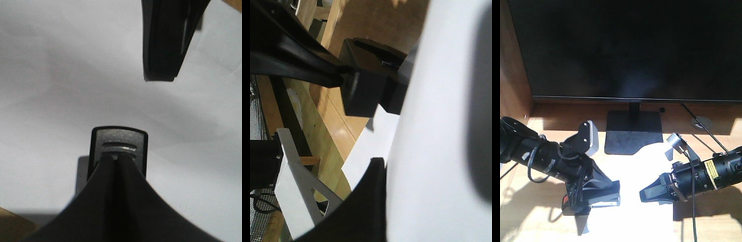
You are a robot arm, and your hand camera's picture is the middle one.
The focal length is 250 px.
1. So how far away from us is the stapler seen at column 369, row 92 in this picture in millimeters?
151
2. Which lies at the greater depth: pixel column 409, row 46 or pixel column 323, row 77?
pixel column 409, row 46
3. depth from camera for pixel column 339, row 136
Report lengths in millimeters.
343
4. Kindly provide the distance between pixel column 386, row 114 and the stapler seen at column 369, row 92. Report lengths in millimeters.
80
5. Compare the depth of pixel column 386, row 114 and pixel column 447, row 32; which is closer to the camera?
pixel column 447, row 32
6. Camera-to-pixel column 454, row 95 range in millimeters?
53
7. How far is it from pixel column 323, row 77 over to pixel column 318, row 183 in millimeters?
351
